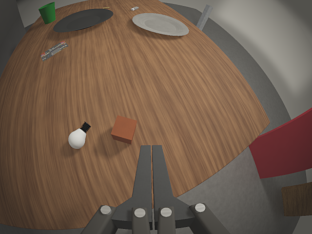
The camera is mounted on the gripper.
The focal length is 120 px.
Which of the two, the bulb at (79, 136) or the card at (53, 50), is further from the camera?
card

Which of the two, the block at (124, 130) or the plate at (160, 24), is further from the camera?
plate

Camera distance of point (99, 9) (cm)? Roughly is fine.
35

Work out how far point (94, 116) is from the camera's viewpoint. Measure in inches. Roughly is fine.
7

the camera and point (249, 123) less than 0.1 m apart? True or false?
False

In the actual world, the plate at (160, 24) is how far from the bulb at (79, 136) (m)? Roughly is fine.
0.45

